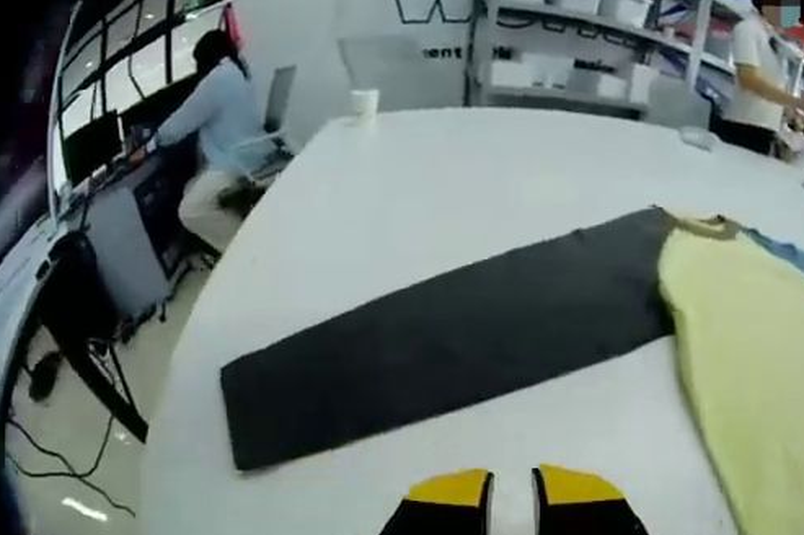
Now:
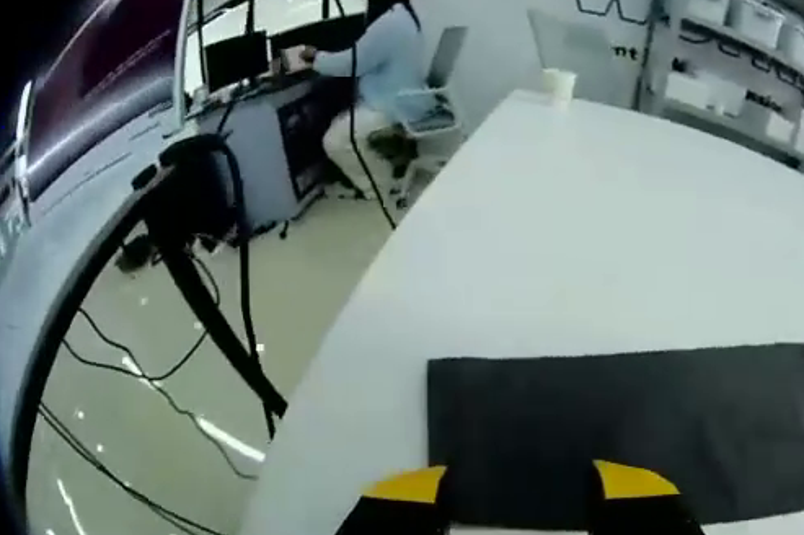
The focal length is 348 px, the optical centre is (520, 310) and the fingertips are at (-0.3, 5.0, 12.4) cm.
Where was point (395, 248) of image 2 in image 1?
[219, 284]
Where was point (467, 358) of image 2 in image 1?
[243, 357]
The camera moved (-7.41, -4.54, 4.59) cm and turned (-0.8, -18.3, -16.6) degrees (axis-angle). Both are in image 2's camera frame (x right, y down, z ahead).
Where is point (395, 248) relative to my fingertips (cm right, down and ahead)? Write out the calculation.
Match in image 1: (219, 284)
Lens distortion: too large to triangulate
Depth by eye ≈ 25.7 cm
Right of the camera ≈ -9.8 cm
Down from the camera ≈ -4.9 cm
From the fingertips = (right, down, depth) - fingertips = (-9.8, -4.9, 25.7) - (-0.3, 5.0, 12.4) = (-9.5, -9.9, 13.3) cm
Between the fingers? no
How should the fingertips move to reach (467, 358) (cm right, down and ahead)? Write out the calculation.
Match in image 1: (243, 357)
Lens distortion: too large to triangulate
Depth by eye ≈ 18.9 cm
Right of the camera = (x - centre x) × depth / focal length = (467 - 520) × 18.9 / 348 = -2.9 cm
Down from the camera = (y - centre y) × depth / focal length = (358 - 310) × 18.9 / 348 = 2.6 cm
From the fingertips = (right, down, depth) - fingertips = (-2.9, 2.6, 18.9) - (-0.3, 5.0, 12.4) = (-2.6, -2.4, 6.5) cm
Between the fingers? no
